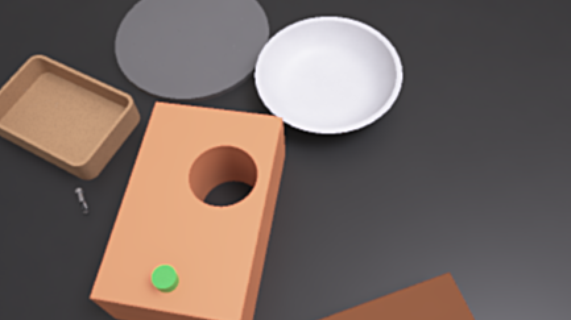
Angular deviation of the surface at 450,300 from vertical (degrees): 90 degrees
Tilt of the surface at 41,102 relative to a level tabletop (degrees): 0 degrees
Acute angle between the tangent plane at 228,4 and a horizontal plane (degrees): 0 degrees
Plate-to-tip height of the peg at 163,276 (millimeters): 7 mm
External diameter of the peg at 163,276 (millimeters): 11 mm
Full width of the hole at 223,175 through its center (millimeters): 35 mm
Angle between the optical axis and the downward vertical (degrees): 30 degrees
